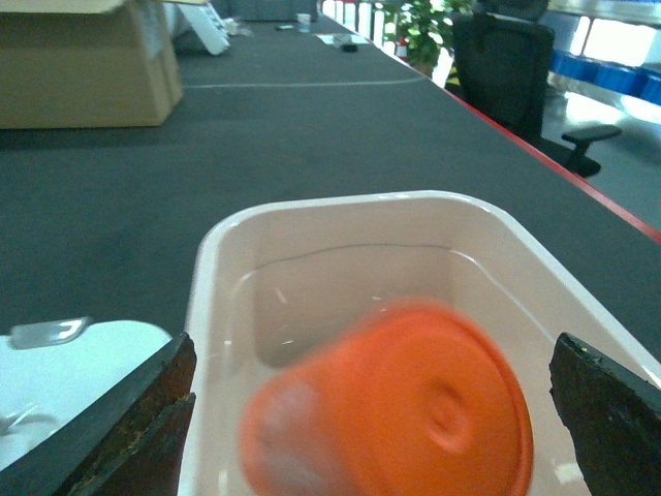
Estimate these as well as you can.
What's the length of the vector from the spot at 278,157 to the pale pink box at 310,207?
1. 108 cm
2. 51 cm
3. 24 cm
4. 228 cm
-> 2
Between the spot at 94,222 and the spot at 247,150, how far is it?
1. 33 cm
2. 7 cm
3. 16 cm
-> 1
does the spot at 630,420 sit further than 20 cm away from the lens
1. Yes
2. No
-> 2
